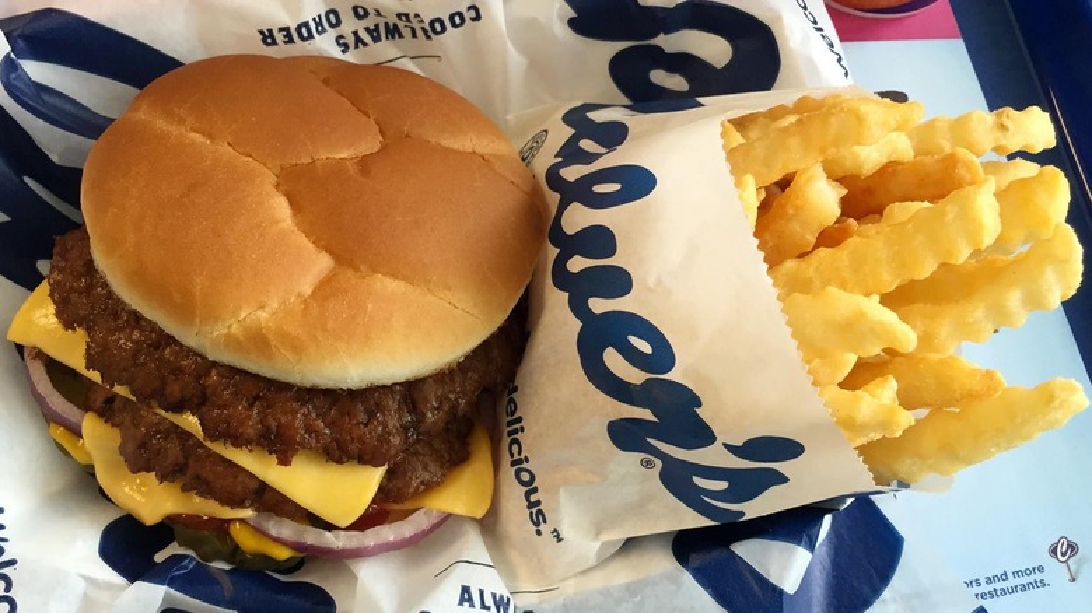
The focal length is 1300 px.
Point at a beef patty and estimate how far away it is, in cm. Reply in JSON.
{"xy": [272, 405], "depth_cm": 30.0}
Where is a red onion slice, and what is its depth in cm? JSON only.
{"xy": [349, 538], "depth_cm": 33.2}
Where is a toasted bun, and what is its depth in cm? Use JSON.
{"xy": [314, 216], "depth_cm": 30.0}
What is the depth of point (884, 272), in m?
0.261
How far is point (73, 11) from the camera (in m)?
0.338
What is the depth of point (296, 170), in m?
0.305
